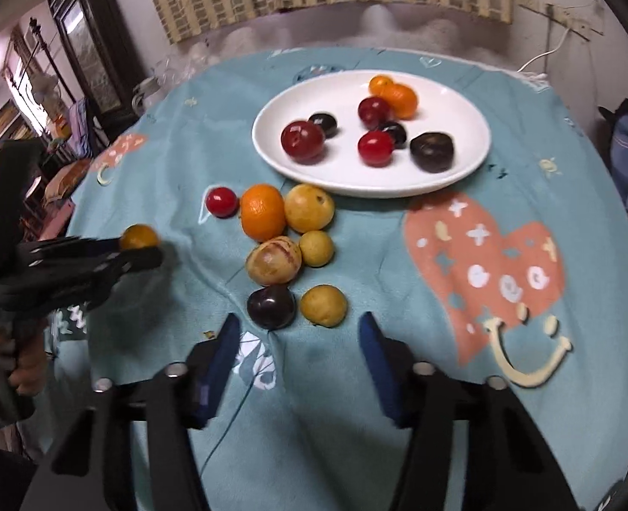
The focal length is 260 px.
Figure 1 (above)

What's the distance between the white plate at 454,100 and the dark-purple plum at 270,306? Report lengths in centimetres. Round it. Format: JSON {"result_cm": 31}
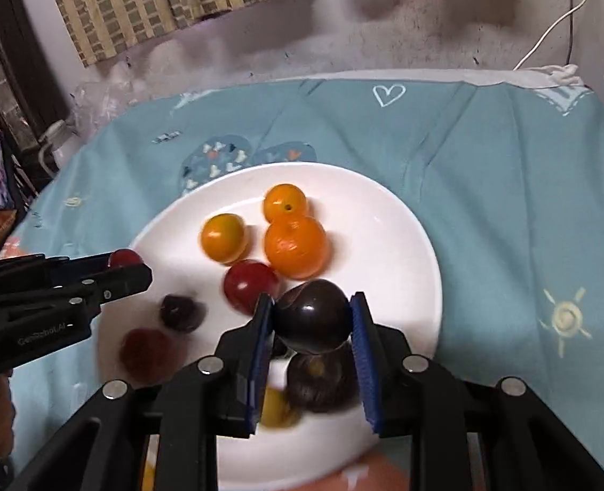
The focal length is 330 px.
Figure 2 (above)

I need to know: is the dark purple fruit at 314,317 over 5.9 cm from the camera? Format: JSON {"result": true}
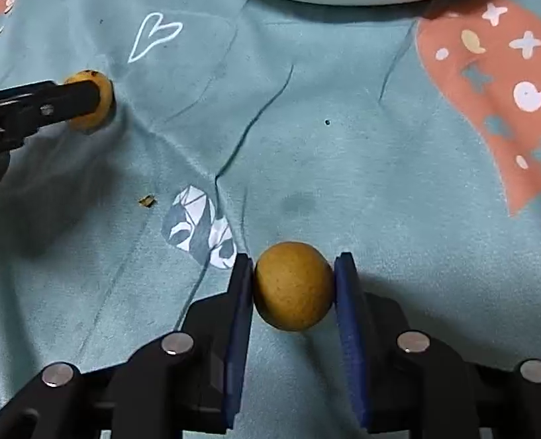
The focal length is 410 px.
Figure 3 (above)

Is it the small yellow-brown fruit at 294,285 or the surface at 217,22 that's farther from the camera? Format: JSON {"result": "surface at 217,22"}
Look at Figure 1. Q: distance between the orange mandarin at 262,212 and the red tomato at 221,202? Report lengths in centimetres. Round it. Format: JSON {"result_cm": 6}
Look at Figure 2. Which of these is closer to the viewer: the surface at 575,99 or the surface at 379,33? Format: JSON {"result": "surface at 575,99"}
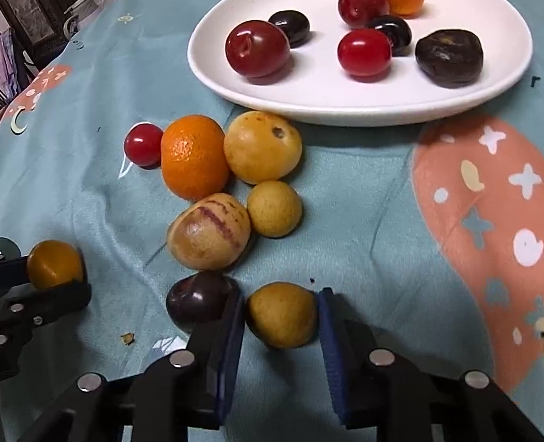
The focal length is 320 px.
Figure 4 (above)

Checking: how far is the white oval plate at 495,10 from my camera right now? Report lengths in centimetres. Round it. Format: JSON {"result_cm": 16}
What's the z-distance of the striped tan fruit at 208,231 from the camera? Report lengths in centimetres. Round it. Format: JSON {"result_cm": 13}
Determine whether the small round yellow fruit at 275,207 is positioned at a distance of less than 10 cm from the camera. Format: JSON {"result": false}
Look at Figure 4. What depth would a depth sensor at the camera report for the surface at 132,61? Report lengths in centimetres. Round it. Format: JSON {"result_cm": 29}
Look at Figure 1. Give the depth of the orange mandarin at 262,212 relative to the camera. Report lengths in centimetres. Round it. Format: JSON {"result_cm": 19}
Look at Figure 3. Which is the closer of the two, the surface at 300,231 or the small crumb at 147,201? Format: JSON {"result": "surface at 300,231"}
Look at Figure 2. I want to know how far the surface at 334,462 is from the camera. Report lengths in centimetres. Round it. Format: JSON {"result_cm": 13}
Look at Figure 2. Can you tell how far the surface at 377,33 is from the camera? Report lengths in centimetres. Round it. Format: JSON {"result_cm": 76}
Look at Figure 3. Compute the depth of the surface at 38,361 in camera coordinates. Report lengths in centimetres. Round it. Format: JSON {"result_cm": 18}
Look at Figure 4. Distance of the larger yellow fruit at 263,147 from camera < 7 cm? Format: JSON {"result": false}
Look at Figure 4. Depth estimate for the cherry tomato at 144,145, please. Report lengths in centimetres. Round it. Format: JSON {"result_cm": 19}
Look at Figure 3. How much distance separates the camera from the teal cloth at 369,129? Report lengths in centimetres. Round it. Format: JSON {"result_cm": 19}
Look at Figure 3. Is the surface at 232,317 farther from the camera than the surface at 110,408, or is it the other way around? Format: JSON {"result": "surface at 232,317"}
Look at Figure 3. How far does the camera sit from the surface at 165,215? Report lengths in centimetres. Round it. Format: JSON {"result_cm": 20}
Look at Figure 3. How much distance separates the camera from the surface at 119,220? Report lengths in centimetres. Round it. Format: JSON {"result_cm": 21}
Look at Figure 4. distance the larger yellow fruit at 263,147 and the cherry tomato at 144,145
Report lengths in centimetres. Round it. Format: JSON {"result_cm": 9}
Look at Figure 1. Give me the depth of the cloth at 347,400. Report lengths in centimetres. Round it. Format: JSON {"result_cm": 14}
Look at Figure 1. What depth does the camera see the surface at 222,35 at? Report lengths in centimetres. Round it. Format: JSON {"result_cm": 86}
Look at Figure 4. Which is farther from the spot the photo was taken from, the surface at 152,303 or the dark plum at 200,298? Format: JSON {"result": "surface at 152,303"}
